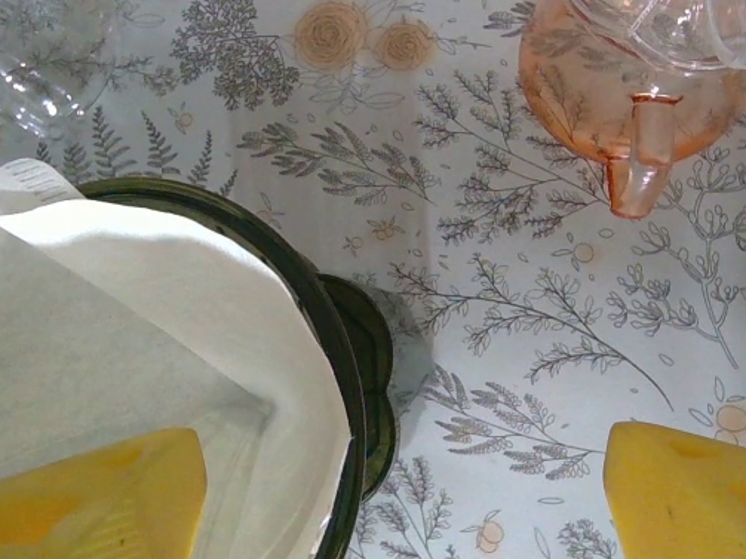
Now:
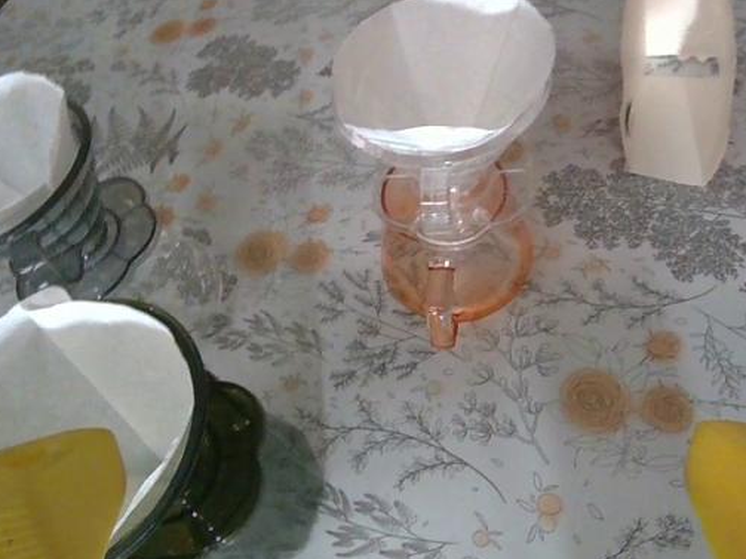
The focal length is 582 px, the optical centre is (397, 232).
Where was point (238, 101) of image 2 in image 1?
out of view
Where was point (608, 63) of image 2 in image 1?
out of view
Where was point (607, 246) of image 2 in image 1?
out of view
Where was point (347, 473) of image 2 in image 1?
[463, 355]
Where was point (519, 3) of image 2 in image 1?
out of view
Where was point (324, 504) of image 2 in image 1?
[432, 390]
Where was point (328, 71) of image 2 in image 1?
out of view
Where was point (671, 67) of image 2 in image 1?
out of view
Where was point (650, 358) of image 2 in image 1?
out of view
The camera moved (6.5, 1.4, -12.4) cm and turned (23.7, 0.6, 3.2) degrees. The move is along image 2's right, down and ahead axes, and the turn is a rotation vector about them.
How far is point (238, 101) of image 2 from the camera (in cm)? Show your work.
In image 1: out of view, so can't triangulate
Depth by eye: about 54.6 cm
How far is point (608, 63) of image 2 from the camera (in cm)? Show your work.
In image 1: out of view, so can't triangulate
Depth by eye: about 48.6 cm
